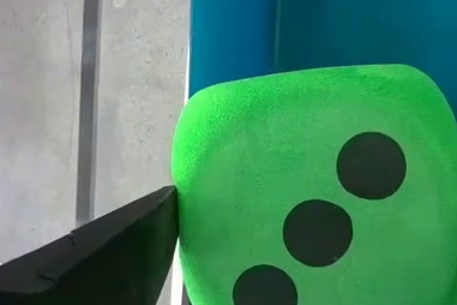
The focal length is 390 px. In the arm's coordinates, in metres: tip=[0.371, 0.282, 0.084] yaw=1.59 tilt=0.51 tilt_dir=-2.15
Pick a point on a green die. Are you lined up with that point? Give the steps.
Green die: at (319, 169)
Where the gripper would land: (322, 199)
Offset right in the image ~ 0.003 m
Offset up in the image ~ 0.011 m
Image right, in the arm's axes = (cos(yaw), sin(yaw)) = (cos(1.59), sin(1.59)) = (-0.019, 1.000)
Image up, in the arm's axes = (-sin(yaw), cos(yaw)) = (-1.000, -0.019)
Move = offset right * image right + offset up * image up = 0.003 * (-0.019, 1.000) + 0.011 * (-1.000, -0.019) = (-0.011, 0.003) m
Target = tip + move = (0.371, 0.282) + (-0.011, 0.003) = (0.360, 0.285) m
Length of the move = sqrt((-0.011)**2 + 0.003**2) = 0.011 m
Lined up (within 0.02 m)? 0.011 < 0.02, so yes
